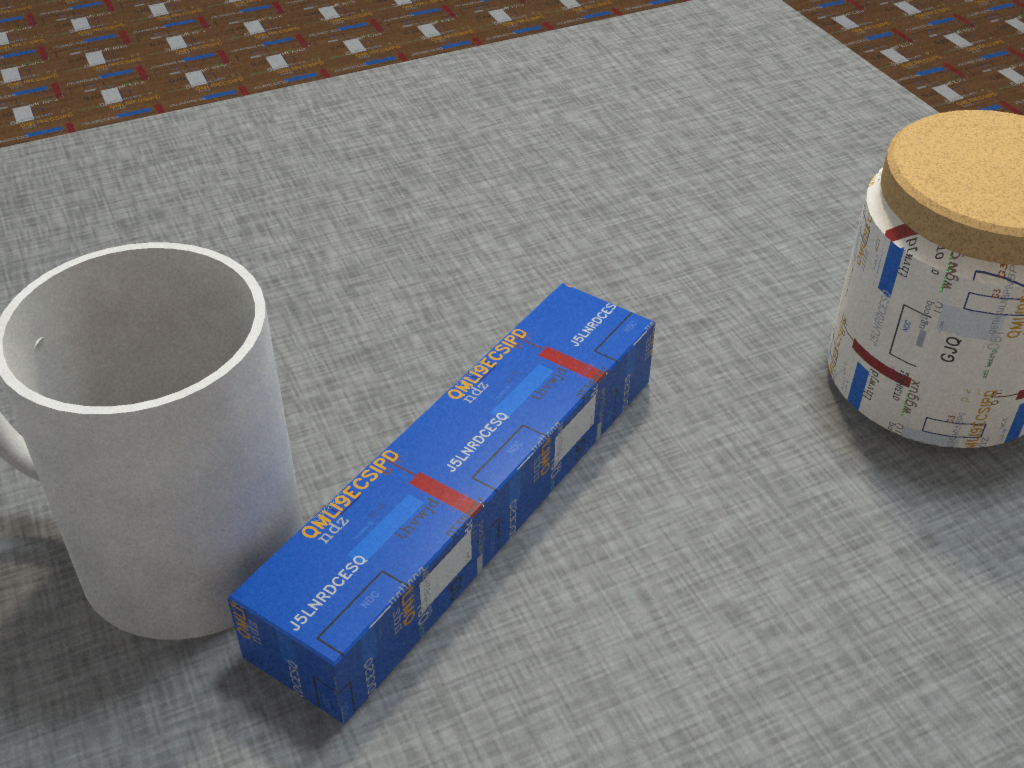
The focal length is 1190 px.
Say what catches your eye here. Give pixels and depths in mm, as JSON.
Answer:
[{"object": "box", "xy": [440, 502], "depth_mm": 398}]

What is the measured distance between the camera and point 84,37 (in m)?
2.348

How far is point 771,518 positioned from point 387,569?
0.148 metres

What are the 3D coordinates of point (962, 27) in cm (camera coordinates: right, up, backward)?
(90.7, 71.8, -239.9)

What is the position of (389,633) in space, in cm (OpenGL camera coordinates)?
(-3.9, -7.8, -37.5)

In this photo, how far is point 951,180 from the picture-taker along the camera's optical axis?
414 mm

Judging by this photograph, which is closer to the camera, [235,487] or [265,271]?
[235,487]

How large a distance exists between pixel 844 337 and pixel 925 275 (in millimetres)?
58

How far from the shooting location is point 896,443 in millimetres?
466

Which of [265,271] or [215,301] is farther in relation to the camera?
[265,271]

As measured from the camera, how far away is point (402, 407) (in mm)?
479

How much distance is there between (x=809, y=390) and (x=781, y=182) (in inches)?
6.03

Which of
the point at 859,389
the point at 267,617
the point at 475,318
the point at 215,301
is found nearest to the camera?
the point at 267,617

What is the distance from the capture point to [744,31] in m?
0.719

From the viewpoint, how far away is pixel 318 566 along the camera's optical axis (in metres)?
0.378

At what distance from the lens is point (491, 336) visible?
0.512 meters

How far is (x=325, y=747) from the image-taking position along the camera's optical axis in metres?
0.369

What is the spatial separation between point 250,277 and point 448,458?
0.307ft
